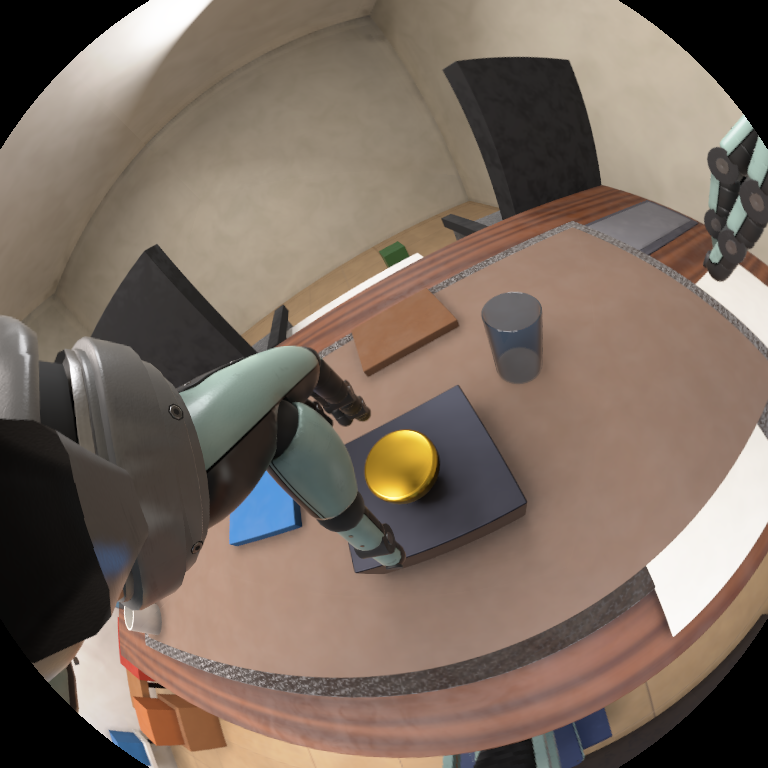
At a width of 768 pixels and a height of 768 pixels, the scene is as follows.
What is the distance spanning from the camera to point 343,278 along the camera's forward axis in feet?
9.575

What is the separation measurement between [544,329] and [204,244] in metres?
3.693

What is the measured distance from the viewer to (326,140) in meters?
2.144

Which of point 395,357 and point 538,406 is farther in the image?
point 395,357

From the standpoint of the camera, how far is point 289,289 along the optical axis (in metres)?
3.307

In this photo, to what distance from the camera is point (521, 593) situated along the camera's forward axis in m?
0.180

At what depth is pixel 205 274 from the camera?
2794 mm

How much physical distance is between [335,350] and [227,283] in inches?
131.82

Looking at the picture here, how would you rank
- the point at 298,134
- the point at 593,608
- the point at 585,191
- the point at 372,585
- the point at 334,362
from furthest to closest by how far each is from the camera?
the point at 298,134, the point at 585,191, the point at 334,362, the point at 372,585, the point at 593,608

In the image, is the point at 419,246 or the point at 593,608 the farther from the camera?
the point at 419,246

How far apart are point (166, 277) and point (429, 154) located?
3371mm

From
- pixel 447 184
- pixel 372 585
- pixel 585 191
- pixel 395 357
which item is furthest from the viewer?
pixel 447 184

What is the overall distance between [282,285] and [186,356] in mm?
2796

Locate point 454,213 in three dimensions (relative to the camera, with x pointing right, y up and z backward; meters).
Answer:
(0.882, 2.134, -2.853)

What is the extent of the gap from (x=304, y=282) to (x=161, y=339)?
112.36 inches

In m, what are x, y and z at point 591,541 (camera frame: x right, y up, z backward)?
(0.201, -0.153, -0.176)

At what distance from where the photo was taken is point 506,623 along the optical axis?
16.7 cm

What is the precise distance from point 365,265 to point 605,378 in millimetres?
2978

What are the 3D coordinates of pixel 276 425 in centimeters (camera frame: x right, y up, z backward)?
(-3.3, -1.3, -7.9)

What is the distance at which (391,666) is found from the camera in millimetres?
175

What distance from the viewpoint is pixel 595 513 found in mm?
190

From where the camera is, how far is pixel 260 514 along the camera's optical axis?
1.185 ft

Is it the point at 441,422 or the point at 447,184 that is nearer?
the point at 441,422
